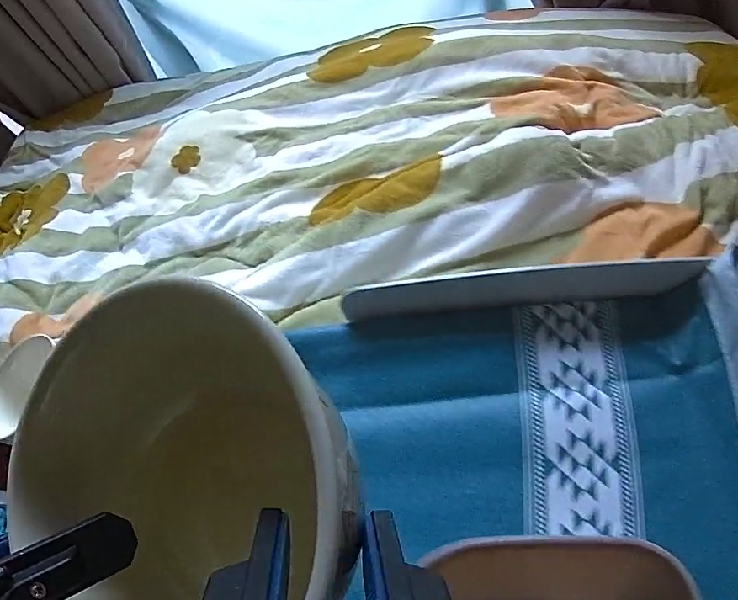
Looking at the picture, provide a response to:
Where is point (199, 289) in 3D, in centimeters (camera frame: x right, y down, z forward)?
(-4.0, -0.3, 11.9)

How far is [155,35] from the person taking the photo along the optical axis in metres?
1.30

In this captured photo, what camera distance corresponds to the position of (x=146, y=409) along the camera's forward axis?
14.8 centimetres

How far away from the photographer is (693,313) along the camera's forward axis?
29.6 cm

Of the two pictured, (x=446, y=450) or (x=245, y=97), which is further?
(x=245, y=97)

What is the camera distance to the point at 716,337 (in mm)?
276

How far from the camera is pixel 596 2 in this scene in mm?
1017

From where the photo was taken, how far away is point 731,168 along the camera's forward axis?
22.35 inches

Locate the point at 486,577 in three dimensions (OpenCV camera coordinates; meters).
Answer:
(0.057, 0.125, 0.209)

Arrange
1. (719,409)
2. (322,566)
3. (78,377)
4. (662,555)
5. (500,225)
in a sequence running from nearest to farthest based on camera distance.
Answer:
(322,566) < (78,377) < (662,555) < (719,409) < (500,225)

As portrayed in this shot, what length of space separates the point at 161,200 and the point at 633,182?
2.622 ft

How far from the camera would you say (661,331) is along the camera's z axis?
1.010 feet

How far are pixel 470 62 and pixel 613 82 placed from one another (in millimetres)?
254

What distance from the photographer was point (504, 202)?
24.60 inches

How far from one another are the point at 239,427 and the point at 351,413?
196mm

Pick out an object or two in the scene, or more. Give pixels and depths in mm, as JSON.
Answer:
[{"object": "flowered quilt", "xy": [405, 159], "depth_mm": 766}]

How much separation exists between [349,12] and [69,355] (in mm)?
1359
